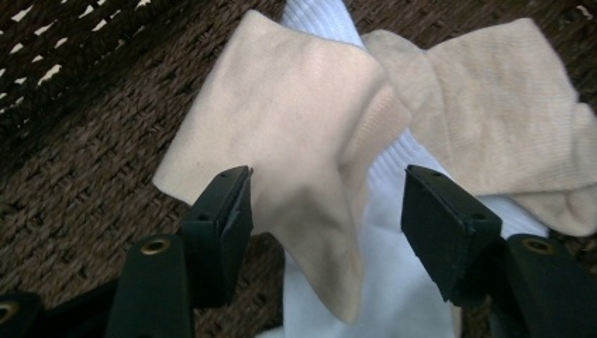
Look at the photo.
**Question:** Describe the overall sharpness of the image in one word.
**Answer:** Soft

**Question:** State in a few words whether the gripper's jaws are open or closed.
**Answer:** Open, with a gap between

**Question:** Which is at less depth: the beige sock near <296, 120> or the spot near <393, 280>?
**Answer:** the beige sock

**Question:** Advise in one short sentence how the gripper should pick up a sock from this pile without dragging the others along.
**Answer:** Pinch a loose fold of the top sock and lift it slowly so the others stay behind.

